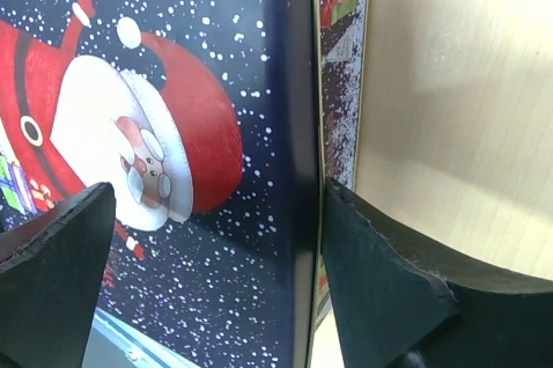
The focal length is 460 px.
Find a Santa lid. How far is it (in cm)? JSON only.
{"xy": [190, 115], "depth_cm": 12.7}
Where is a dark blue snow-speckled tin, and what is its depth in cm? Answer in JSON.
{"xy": [160, 48], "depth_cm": 12.3}
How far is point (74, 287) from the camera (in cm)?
11.1
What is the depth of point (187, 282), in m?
0.16
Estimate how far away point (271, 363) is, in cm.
15.4
